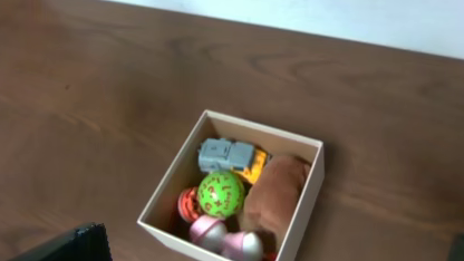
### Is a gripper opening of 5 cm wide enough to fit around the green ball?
no

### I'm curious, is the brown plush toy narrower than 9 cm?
yes

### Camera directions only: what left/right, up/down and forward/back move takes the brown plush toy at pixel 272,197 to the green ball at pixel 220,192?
left: 7.1 cm, up: 0.3 cm and forward: 2.3 cm

